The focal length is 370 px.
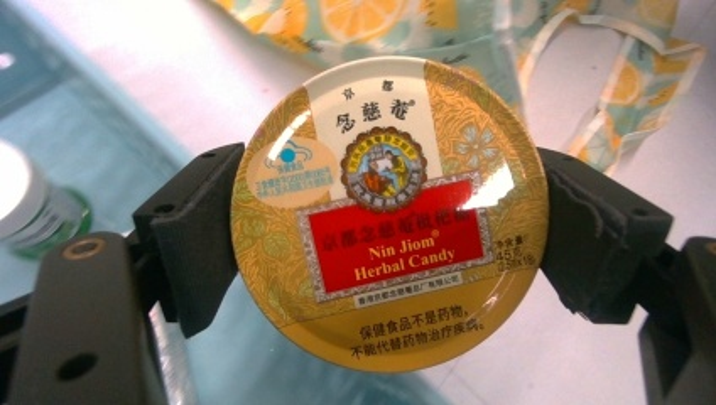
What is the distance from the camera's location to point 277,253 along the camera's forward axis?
8.1 centimetres

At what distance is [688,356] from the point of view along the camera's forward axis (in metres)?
0.062

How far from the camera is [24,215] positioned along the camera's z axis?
0.144m

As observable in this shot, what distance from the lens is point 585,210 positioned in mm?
77

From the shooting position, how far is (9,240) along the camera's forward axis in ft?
0.492

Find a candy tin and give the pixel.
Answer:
(389, 211)

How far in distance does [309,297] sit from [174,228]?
0.102 ft

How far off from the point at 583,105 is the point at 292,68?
217 millimetres

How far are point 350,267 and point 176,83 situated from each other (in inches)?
8.09

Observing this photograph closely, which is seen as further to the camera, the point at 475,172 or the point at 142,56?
the point at 142,56

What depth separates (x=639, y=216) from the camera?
2.67 inches

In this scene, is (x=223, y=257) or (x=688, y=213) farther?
(x=688, y=213)

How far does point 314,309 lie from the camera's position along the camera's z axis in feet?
0.264

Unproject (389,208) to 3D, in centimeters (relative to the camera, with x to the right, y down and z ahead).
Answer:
(0.7, 0.1, 8.1)

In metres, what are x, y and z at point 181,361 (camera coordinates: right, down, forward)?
(-0.084, 0.076, 0.174)

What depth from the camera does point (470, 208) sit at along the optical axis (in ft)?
0.272

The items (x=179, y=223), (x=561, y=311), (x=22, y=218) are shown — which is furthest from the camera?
(x=561, y=311)

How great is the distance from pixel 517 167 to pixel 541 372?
0.581 feet
